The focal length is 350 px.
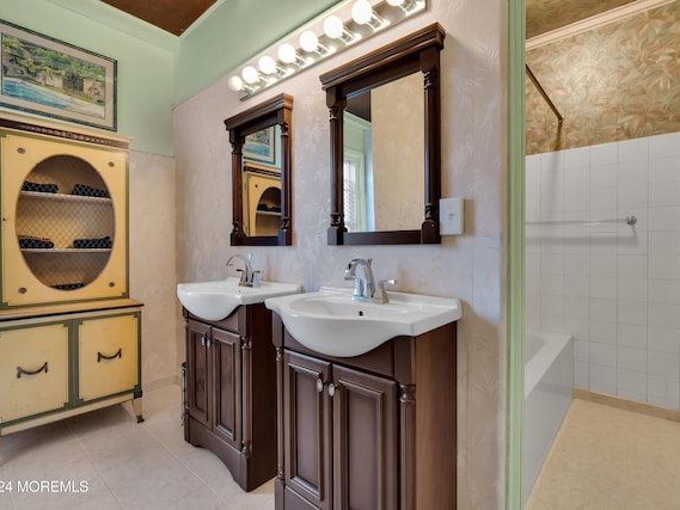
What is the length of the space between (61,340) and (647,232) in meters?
3.55

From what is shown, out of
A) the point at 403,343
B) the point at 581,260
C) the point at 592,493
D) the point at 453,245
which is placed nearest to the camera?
the point at 403,343

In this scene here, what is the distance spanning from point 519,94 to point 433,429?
116cm

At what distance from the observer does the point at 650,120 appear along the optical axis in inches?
84.9

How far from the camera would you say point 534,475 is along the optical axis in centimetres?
156

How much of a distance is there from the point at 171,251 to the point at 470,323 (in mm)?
2429

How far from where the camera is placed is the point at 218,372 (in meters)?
1.77

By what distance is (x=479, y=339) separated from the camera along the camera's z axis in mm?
1201

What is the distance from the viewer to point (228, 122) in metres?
2.22

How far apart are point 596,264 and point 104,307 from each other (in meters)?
3.20

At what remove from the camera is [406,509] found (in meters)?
1.01

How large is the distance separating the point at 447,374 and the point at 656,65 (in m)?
2.44

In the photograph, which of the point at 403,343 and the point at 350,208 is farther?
the point at 350,208

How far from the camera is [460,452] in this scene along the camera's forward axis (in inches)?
48.4

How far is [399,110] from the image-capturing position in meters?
1.46

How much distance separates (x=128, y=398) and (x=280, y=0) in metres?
2.50

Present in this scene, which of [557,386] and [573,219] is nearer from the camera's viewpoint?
[557,386]

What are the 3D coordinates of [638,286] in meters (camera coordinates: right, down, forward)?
(1.95, 0.20, 2.22)

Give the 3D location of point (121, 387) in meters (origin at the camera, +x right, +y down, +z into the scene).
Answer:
(-1.33, 0.81, 2.18)

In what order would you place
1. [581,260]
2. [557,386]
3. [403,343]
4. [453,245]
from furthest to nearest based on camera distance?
[581,260], [557,386], [453,245], [403,343]

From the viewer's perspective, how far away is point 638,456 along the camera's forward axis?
176 centimetres

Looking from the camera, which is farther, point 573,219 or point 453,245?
point 573,219

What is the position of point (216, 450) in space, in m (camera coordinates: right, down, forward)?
(-0.61, 0.98, 1.78)
